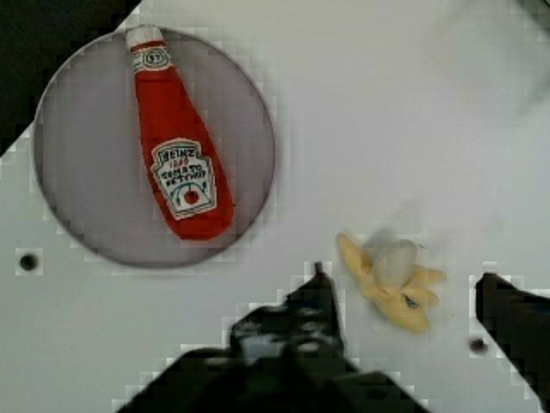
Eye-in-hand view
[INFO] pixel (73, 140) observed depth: 0.540m
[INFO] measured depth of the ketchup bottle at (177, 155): 0.506m
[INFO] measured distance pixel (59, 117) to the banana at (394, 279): 0.371m
